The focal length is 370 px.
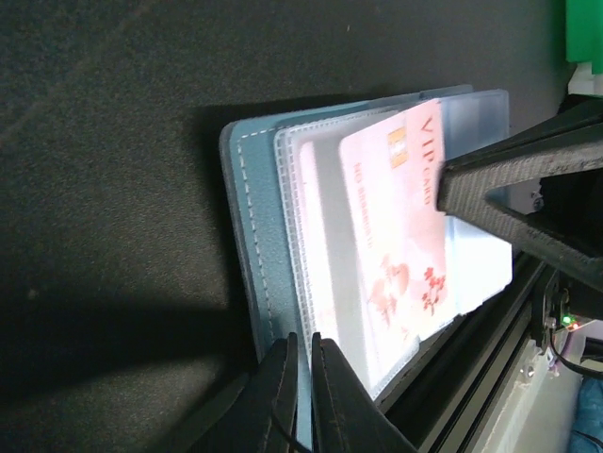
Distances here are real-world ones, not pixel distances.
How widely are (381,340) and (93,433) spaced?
0.084 meters

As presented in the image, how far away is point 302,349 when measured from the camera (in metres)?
0.096

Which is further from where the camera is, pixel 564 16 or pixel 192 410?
pixel 564 16

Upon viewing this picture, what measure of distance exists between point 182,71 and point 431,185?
0.307 ft

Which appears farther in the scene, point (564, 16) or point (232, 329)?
point (564, 16)

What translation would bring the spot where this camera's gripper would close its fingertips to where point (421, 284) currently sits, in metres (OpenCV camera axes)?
(0.044, -0.013, 0.042)

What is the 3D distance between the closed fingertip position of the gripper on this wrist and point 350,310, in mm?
20

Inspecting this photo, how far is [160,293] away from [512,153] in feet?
0.405

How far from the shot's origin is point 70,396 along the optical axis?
0.066m

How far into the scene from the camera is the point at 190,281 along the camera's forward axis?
0.271ft

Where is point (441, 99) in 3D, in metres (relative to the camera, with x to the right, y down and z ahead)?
(0.051, -0.048, 0.135)

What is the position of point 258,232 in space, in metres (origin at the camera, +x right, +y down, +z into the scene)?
(-0.010, 0.001, 0.083)

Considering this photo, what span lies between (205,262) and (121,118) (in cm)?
3.5

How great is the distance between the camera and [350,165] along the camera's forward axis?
10.0 cm

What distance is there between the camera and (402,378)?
0.645 feet

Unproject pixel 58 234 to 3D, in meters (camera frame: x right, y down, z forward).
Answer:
(-0.042, 0.001, 0.063)

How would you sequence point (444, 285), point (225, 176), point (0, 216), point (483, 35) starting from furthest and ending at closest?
point (483, 35), point (444, 285), point (225, 176), point (0, 216)

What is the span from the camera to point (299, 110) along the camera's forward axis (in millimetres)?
103

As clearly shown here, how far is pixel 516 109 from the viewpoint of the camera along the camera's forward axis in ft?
0.838

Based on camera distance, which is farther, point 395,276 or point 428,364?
point 428,364

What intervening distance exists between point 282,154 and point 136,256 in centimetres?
3.7

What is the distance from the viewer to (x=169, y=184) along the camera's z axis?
0.253ft

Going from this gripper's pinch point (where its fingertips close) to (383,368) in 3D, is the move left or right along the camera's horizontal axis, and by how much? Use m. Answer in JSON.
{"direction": "right", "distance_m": 0.027}

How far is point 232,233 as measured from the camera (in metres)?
0.090

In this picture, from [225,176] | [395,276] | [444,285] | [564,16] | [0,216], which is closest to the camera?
[0,216]

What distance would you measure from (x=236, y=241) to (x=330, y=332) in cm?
3.8

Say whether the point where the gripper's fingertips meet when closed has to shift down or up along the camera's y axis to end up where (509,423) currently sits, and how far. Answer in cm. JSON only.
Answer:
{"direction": "down", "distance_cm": 11.5}
